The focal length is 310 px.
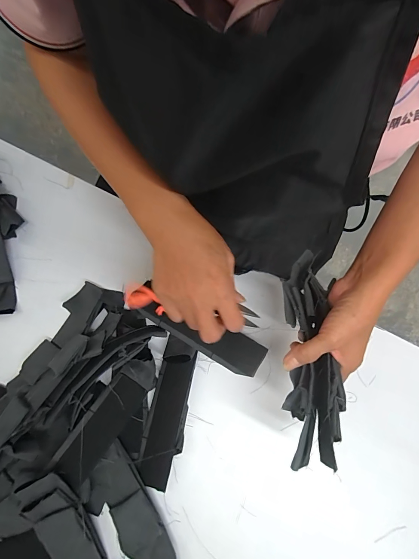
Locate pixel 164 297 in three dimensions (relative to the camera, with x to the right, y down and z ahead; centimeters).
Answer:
(-4.0, 1.8, 27.8)

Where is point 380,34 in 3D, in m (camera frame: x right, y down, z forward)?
(0.072, -0.102, 0.137)

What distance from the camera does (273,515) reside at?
14.31 inches

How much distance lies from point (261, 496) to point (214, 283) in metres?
0.303

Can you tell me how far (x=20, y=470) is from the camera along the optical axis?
0.364m

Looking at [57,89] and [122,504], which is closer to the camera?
[57,89]

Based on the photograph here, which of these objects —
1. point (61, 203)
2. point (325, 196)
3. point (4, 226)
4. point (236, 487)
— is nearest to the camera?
point (325, 196)

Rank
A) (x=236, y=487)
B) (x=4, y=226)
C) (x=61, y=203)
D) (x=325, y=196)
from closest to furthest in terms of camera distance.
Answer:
(x=325, y=196), (x=236, y=487), (x=4, y=226), (x=61, y=203)

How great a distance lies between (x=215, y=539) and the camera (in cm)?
35.2

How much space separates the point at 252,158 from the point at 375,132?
67mm

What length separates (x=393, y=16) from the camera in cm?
13.2

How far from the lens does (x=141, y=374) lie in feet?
1.235

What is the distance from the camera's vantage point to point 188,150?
206mm

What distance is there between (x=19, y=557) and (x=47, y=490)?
0.096m

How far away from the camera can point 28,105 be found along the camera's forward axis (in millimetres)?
1552

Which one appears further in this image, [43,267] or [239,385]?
[43,267]

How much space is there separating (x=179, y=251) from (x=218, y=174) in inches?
2.91

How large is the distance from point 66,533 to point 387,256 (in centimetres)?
44.3

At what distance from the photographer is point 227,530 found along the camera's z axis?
35.6cm

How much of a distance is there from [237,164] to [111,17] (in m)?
0.102

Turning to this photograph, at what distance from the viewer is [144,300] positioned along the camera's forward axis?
1.127 feet

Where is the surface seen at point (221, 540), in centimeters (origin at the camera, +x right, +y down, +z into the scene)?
(1.6, 32.3, 35.2)

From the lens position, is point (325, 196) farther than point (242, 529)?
No
